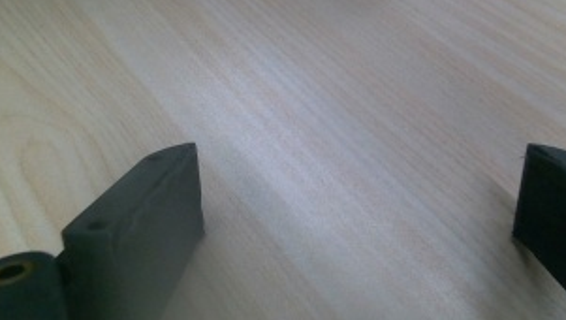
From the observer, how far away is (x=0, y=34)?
143mm

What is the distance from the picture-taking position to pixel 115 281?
6.3cm

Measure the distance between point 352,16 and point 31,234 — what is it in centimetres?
11.2

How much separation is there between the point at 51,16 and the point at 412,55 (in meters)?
0.123

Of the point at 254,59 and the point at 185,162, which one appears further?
the point at 254,59

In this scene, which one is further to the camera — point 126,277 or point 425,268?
point 425,268

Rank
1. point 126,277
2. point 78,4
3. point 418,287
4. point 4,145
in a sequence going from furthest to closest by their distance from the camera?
point 78,4
point 4,145
point 418,287
point 126,277

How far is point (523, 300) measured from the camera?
9.0cm

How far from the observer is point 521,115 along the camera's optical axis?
0.363 ft

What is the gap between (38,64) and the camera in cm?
13.6

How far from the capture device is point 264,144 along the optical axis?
0.377 ft

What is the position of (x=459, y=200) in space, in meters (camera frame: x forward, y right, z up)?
(0.102, 0.046, -0.010)

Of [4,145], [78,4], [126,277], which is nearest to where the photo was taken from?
[126,277]

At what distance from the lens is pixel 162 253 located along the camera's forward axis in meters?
0.076

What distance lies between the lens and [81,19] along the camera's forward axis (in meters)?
0.143

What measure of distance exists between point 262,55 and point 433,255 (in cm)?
7.8

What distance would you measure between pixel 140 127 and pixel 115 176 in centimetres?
1.6

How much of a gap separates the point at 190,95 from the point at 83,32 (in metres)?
0.047

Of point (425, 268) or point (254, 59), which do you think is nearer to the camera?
point (425, 268)

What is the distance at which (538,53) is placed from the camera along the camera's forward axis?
0.392 ft

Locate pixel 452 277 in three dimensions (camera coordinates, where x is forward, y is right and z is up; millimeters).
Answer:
(94, 40, -28)

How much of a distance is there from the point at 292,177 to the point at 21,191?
0.072 m

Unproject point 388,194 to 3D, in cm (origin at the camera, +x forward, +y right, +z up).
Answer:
(10.5, 2.8, -0.9)
